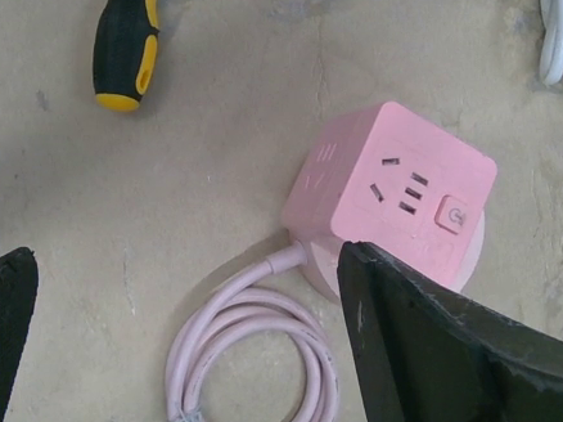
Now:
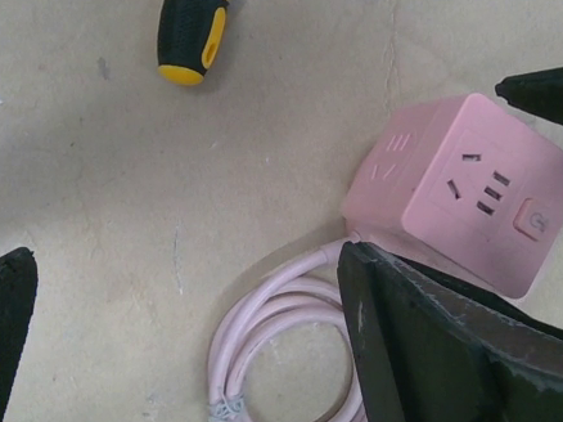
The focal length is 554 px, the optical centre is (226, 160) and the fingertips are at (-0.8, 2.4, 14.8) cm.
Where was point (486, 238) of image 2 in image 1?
[411, 236]
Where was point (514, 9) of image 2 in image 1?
[431, 20]
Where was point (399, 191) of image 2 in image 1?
[328, 198]
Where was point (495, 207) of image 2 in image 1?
[417, 206]
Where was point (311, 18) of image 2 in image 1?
[241, 40]
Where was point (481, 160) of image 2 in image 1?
[399, 163]
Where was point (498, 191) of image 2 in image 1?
[418, 190]
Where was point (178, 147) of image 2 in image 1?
[120, 172]
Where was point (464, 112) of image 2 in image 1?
[381, 120]
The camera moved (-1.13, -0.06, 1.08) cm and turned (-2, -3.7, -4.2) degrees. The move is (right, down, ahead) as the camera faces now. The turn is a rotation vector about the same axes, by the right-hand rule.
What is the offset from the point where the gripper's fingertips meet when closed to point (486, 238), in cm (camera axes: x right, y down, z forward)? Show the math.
Match in image 1: (411, 236)
Lens distortion: small
Without the rotation = (411, 236) rotated by (2, 3.7, 4.2) degrees = (445, 233)
Disparity in x = 445 - 486 = -41 px
Pixels from centre = 445 - 226 = 219 px
Depth = (focal length * move right - pixels from centre * move ahead) / disparity = (554 * (-1.13) - 219 * 1.08) / (-41) = (-626.02 - 236.52) / (-41) = -862.54 / (-41) = 21.0 cm
Right of the camera ≈ 10.0 cm
Down from the camera ≈ 3.0 cm
Offset = (right, down, depth) - fingertips = (10.0, 3.0, 21.0) - (-0.8, 2.4, 14.8) = (10.8, 0.6, 6.2) cm
If I closed now, would that point be between the fingertips? no
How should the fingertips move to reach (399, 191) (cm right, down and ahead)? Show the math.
Match in image 1: (328, 198)
Lens distortion: small
Without the rotation = (328, 198) rotated by (2, 3.7, 4.2) degrees = (363, 188)
Disparity in x = 363 - 399 = -36 px
Pixels from centre = 363 - 226 = 137 px
Depth = (focal length * move right - pixels from centre * move ahead) / disparity = (554 * (-1.13) - 137 * 1.08) / (-36) = (-626.02 - 147.96) / (-36) = -773.98 / (-36) = 21.5 cm
Right of the camera = (x - centre x) * depth / focal length = (399 - 226) * 21.5 / 554 = 6.7 cm
Down from the camera = (y - centre y) * depth / focal length = (191 - 160) * 21.5 / 554 = 1.2 cm
Offset = (right, down, depth) - fingertips = (6.7, 1.2, 21.5) - (-0.8, 2.4, 14.8) = (7.5, -1.2, 6.7) cm
If I closed now, would that point be between the fingertips? no
